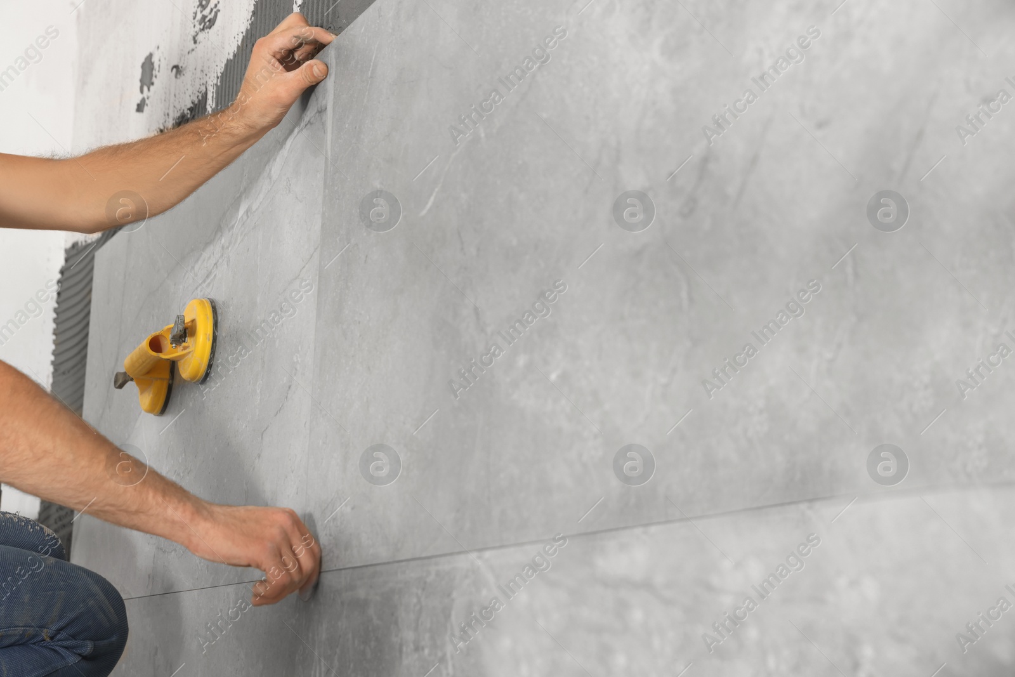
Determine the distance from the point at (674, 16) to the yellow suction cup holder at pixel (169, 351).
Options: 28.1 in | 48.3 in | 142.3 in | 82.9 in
28.1 in

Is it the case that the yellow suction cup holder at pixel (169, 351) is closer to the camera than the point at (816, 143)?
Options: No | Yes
No

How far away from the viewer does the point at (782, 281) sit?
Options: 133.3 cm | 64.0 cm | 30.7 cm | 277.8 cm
64.0 cm

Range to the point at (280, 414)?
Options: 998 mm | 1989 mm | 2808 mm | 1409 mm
998 mm

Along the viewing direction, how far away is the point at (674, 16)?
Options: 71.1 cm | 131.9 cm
71.1 cm

